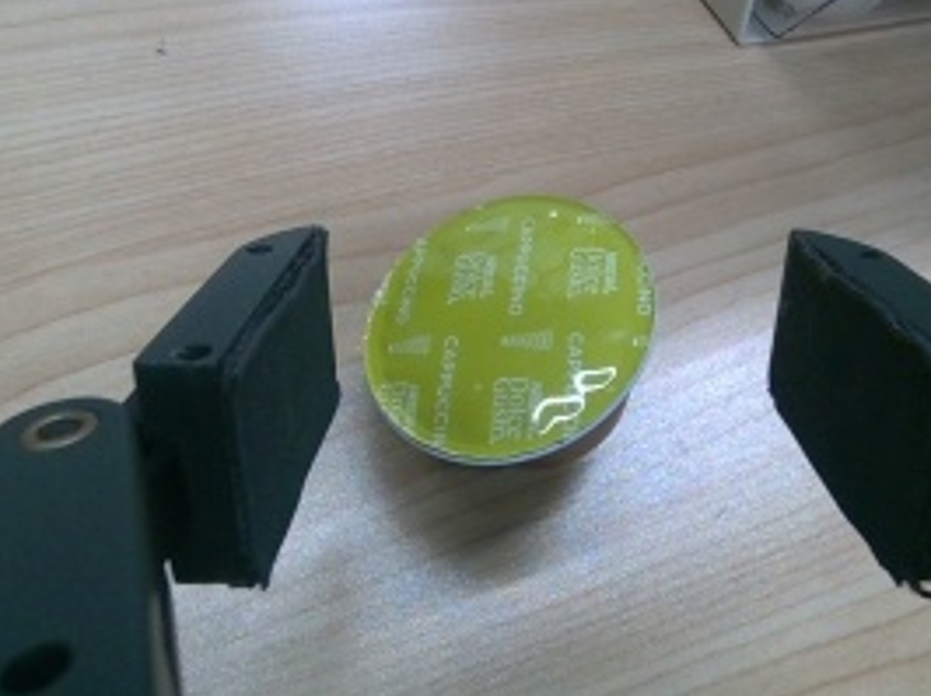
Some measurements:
[request] Where in the image do you see the yellow-green capsule lid, and how far from the camera (in centimeters)? Not visible? Then just say 'skip'.
[reply] (509, 327), 12 cm
